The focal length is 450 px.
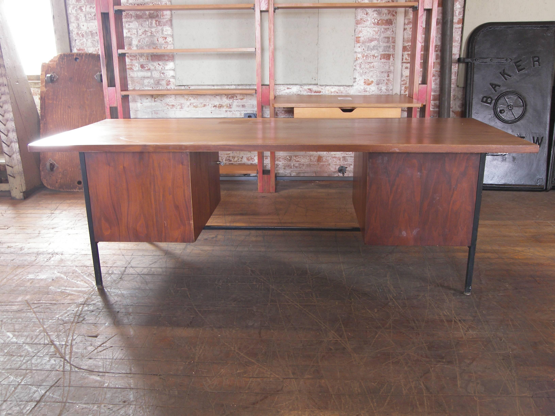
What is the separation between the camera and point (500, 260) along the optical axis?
2.63m

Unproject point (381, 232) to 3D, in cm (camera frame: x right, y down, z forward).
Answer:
(51, 12, 217)

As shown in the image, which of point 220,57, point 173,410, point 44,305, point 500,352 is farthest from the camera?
point 220,57

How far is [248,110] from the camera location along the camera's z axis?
4402mm

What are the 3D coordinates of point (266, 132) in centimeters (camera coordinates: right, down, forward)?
(-6, -40, 234)

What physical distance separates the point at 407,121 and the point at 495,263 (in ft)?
3.21

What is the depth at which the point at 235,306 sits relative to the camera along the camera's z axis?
7.10ft

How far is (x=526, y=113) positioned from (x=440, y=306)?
108 inches

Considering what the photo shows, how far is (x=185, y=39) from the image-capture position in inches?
165

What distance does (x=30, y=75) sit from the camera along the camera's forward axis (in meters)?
4.51

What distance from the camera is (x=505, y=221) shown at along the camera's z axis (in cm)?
330

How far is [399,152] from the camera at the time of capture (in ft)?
6.57

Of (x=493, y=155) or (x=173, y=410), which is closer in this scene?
(x=173, y=410)

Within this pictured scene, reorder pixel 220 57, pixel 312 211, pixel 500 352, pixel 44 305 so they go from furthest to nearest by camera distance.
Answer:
1. pixel 220 57
2. pixel 312 211
3. pixel 44 305
4. pixel 500 352

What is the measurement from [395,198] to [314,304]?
2.11 ft

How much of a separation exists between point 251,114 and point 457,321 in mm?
2869

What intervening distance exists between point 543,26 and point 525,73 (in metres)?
0.43

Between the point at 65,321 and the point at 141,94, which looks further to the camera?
the point at 141,94

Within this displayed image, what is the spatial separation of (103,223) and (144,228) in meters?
0.21

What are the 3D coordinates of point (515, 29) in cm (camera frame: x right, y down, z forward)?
(214, -160, 400)

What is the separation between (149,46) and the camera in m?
4.24

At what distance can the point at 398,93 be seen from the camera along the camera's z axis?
4227 millimetres

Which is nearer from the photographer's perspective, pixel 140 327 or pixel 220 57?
pixel 140 327
